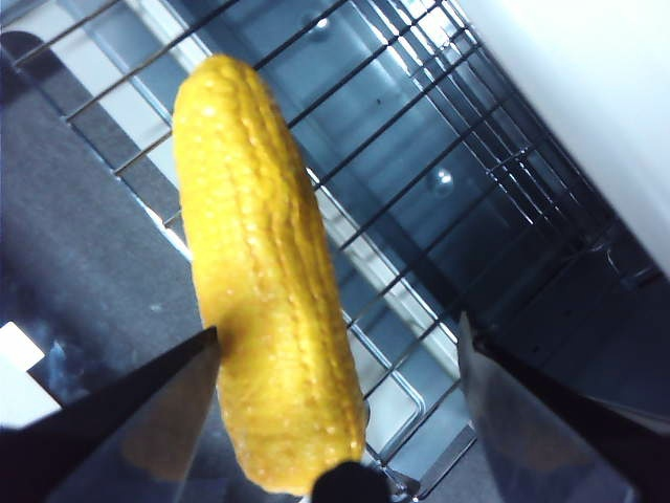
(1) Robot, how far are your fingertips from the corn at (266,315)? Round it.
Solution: 0.03 meters.
